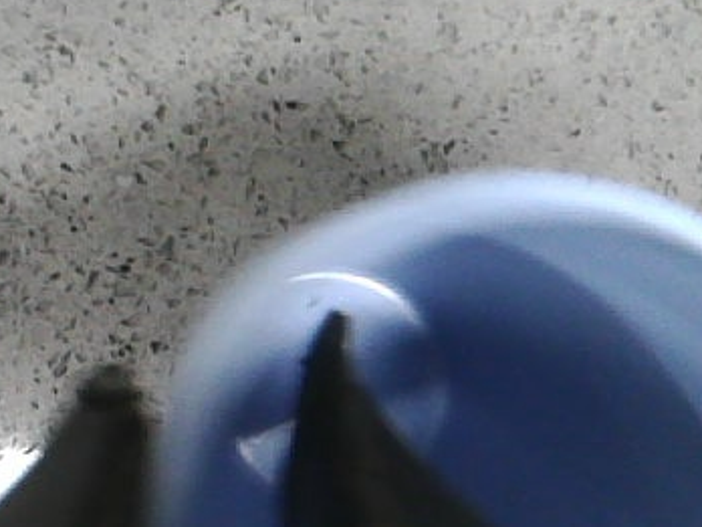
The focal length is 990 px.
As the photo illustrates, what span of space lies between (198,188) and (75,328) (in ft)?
0.121

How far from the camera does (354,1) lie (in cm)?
20.2

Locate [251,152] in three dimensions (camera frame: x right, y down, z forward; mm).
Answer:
(-20, -22, 199)

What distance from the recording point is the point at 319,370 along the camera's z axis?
13.1 centimetres

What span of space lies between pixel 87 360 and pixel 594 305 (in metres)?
0.098

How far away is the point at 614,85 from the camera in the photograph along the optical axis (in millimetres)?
214

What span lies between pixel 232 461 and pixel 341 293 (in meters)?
0.039

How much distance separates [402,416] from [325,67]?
0.234 ft

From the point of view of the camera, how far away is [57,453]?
0.097m

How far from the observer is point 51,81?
19.0cm

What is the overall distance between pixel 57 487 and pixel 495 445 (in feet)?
0.387

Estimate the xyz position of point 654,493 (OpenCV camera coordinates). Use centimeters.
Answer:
(5.3, 4.1, 18.7)

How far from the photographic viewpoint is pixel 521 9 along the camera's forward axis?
0.209 metres

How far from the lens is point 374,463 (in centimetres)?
10.0

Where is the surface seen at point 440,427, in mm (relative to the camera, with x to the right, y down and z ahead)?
(17, 31, 193)

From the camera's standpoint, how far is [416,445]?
0.633 ft

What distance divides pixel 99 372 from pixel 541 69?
11.0cm

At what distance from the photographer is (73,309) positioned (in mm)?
192
